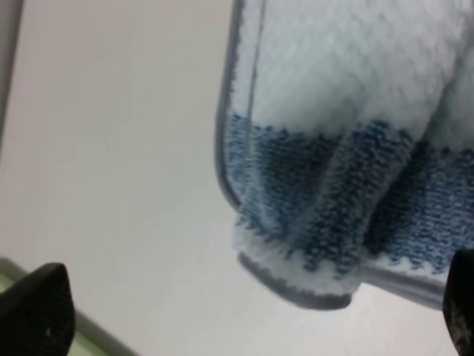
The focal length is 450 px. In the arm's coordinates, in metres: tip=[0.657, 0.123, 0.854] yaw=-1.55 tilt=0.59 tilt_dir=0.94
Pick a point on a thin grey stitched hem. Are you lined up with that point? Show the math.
Thin grey stitched hem: pixel (305, 300)
Going straight down, the gripper lands at: (285, 271)
Offset right in the image ≈ 0.007 m
Offset up in the image ≈ -0.008 m
Image right, in the arm's axes = (cos(yaw), sin(yaw)) = (cos(-1.55), sin(-1.55)) = (0.021, -1.000)
Image up, in the arm's axes = (-sin(yaw), cos(yaw)) = (1.000, 0.021)
Move = offset right * image right + offset up * image up = 0.007 * (0.021, -1.000) + (-0.008) * (1.000, 0.021) = (-0.008, -0.007) m
Goal = tip + move = (0.657, 0.123) + (-0.008, -0.007) = (0.649, 0.116) m
Distance to move = sqrt((-0.008)^2 + (-0.007)^2) = 0.011 m
Lined up (within 0.02 m)? 0.011 < 0.02, so yes
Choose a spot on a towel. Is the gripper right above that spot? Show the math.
Towel: pixel (349, 129)
Going straight down, the gripper lands at: (285, 271)
Offset right in the image ≈ 0.015 m
Offset up in the image ≈ 0.045 m
Image right, in the arm's axes = (cos(yaw), sin(yaw)) = (cos(-1.55), sin(-1.55)) = (0.021, -1.000)
Image up, in the arm's axes = (-sin(yaw), cos(yaw)) = (1.000, 0.021)
Move = offset right * image right + offset up * image up = 0.015 * (0.021, -1.000) + 0.045 * (1.000, 0.021) = (0.045, -0.014) m
Goal = tip + move = (0.657, 0.123) + (0.045, -0.014) = (0.702, 0.109) m
Distance to move = sqrt(0.045^2 + (-0.014)^2) = 0.047 m
Lined up (within 0.02 m)? 0.047 >= 0.02, so no
